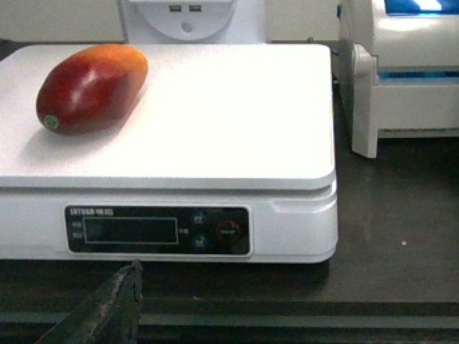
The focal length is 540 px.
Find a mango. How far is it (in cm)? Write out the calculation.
Location: (91, 87)
Endpoints: (40, 89), (142, 89)
Size in the image = 142 - 40 = 102 px
Real size ≈ 7.7 cm
Depth = focal length · real size / size in the image = 540 · 7.7 / 102 = 40.8 cm
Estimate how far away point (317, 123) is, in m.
0.44
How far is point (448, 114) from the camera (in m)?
0.54
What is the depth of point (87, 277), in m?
0.40
